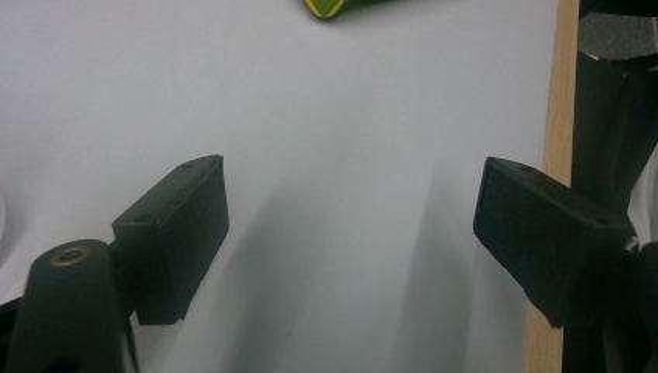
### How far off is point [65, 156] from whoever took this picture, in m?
0.122 m

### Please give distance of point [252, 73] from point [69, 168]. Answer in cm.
7.7 cm

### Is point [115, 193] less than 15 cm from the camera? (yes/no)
yes

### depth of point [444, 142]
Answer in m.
0.129 m

